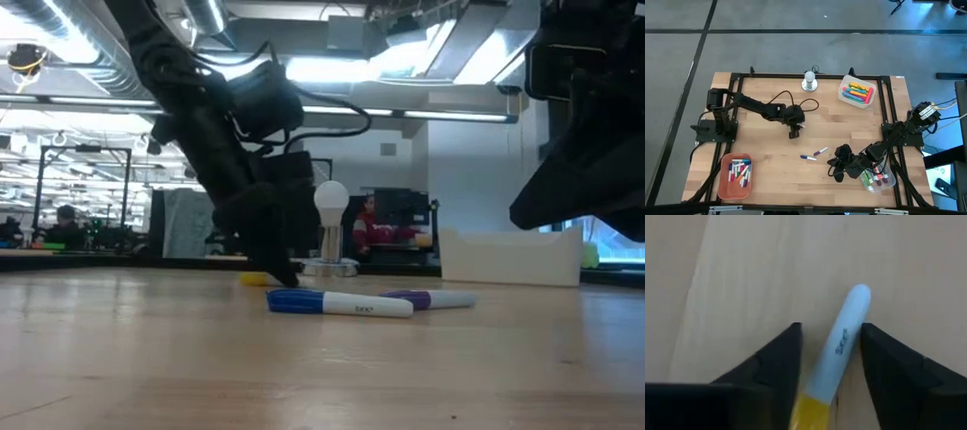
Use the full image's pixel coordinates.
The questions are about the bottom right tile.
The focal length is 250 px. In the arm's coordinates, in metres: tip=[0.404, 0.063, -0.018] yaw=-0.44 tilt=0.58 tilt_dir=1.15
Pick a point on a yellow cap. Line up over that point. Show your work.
Yellow cap: pixel (810, 415)
Where the gripper would land: (831, 337)
Gap right in the image ~ -0.009 m
Gap up in the image ~ -0.028 m
Image right, in the arm's axes = (cos(yaw), sin(yaw)) = (cos(-0.44), sin(-0.44)) = (0.905, -0.426)
Image up, in the arm's axes = (-sin(yaw), cos(yaw)) = (0.426, 0.905)
Move = gap right * image right + gap up * image up = -0.009 * (0.905, -0.426) + (-0.028) * (0.426, 0.905) = (-0.020, -0.022) m
New position = tip + move = (0.404, 0.063) + (-0.020, -0.022) = (0.384, 0.041) m
Length of the move = sqrt((-0.020)**2 + (-0.022)**2) = 0.030 m
Lined up to begin with (within 0.02 m)? 0.030 >= 0.02, so no
